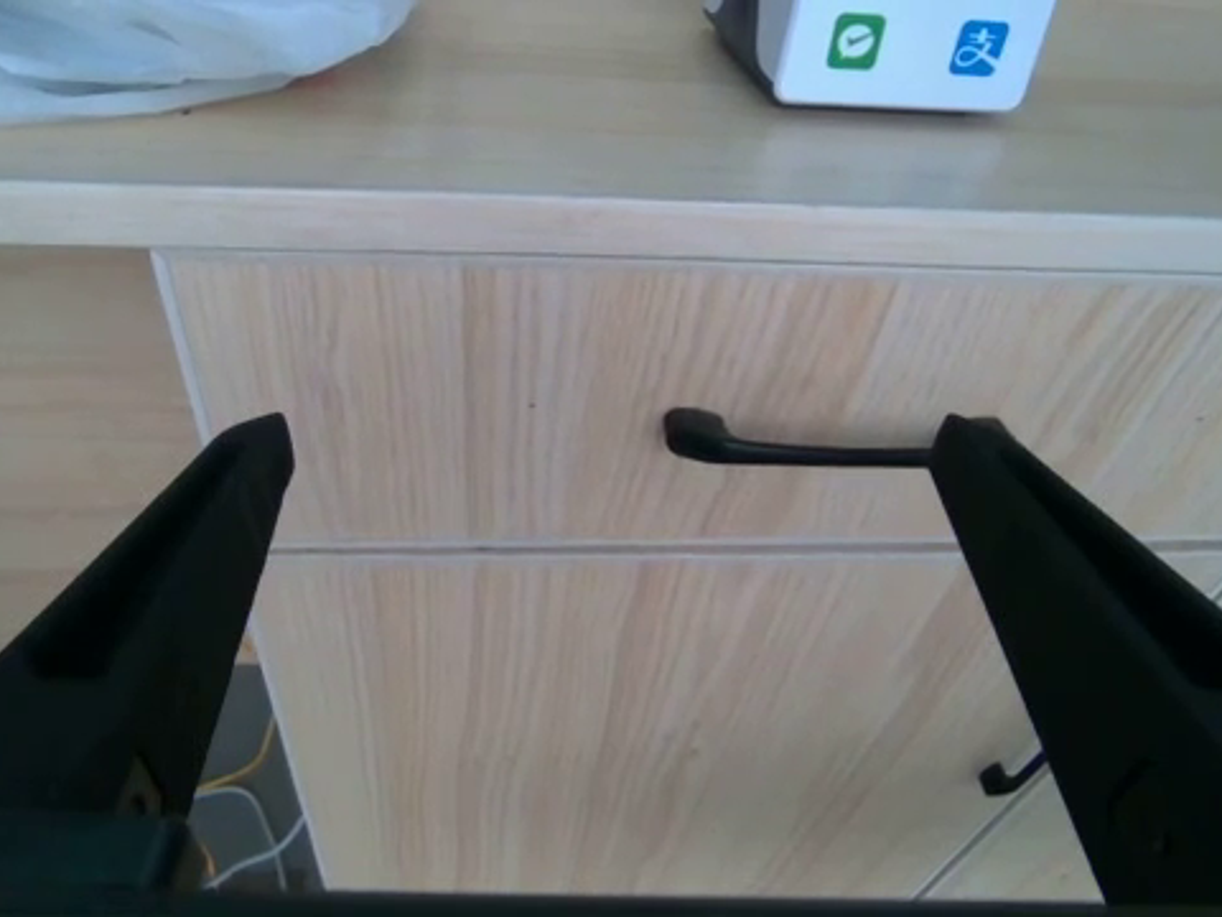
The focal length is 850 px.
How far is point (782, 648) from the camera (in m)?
0.39
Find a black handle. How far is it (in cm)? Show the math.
Pixel: (701, 441)
Opposite edges: (665, 429), (886, 468)
Span in pixels = sqrt((886 - 665)**2 + (468 - 429)**2) = 224 px
Actual span ~ 8.0 cm
Distance from the camera = focal length * actual span / span in pixels = 850 * 8.0 / 224 = 30.4 cm
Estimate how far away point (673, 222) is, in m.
0.24
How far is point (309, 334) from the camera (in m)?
0.26
